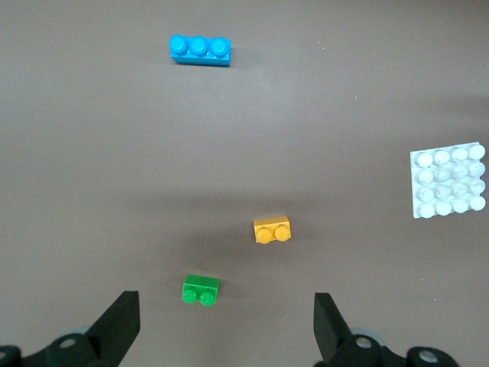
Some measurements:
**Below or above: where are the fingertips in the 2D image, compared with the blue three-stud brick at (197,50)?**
below

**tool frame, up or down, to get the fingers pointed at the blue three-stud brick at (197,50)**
up

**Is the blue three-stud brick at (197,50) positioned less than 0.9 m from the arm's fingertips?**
yes

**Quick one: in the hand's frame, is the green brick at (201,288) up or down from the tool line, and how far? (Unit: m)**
down 0.154 m

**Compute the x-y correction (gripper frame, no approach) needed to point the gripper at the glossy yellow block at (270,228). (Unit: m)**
right 0.051 m / down 0.041 m

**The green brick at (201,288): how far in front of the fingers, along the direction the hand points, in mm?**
358 mm

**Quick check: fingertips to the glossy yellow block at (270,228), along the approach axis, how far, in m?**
0.345 m

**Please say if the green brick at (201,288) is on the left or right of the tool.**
left

